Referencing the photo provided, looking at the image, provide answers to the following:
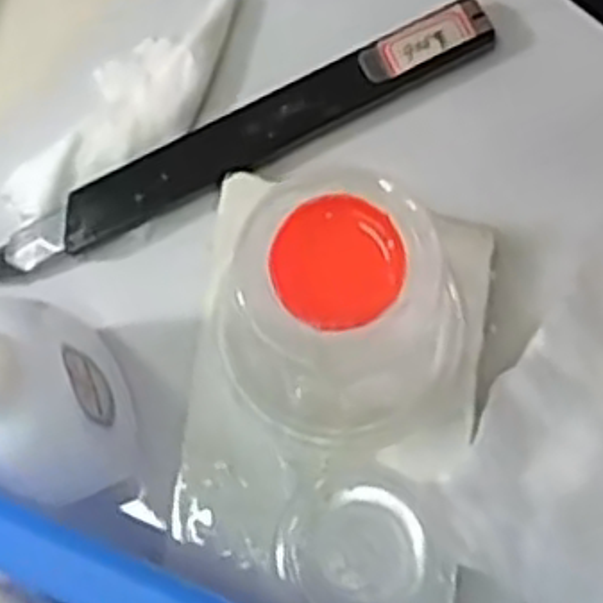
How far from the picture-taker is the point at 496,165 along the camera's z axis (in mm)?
272

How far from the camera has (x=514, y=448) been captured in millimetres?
247

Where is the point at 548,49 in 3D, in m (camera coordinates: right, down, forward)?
(0.066, -0.067, 0.278)

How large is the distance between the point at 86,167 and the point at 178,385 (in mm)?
60

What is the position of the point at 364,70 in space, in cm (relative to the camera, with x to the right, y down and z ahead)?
(1.6, -6.0, 27.1)

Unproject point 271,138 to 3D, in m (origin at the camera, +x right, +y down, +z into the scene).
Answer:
(-0.008, -0.041, 0.267)

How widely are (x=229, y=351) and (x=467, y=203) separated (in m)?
0.073

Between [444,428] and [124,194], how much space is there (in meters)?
0.099

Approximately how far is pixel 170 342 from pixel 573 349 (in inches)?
3.94

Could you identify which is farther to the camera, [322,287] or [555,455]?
[555,455]

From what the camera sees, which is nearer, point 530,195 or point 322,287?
point 322,287

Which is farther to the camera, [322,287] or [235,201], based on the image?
[235,201]

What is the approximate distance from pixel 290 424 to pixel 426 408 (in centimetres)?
3.3

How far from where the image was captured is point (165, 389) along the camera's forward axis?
26.5 cm

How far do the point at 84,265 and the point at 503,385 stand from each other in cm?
11.0

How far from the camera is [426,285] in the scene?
0.257m

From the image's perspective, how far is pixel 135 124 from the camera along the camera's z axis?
0.888ft

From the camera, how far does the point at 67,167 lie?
0.884 ft

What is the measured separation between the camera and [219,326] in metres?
0.256

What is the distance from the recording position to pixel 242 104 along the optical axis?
0.271 meters

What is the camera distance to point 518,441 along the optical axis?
24.8 cm
